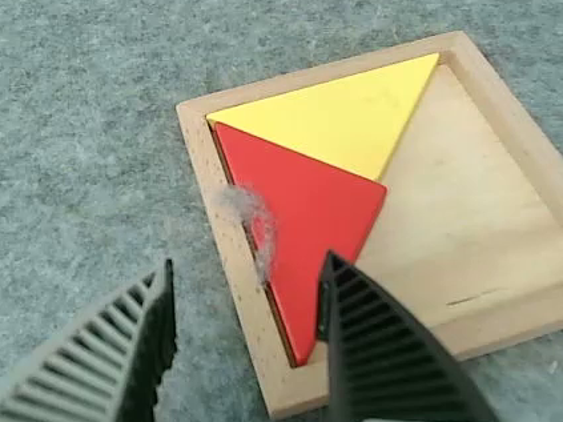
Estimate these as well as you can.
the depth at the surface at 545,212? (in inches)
Approximately 8.3 in
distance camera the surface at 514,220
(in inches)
Approximately 8.2 in
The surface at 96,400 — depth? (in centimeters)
Approximately 8.8 cm
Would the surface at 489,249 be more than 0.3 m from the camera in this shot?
No
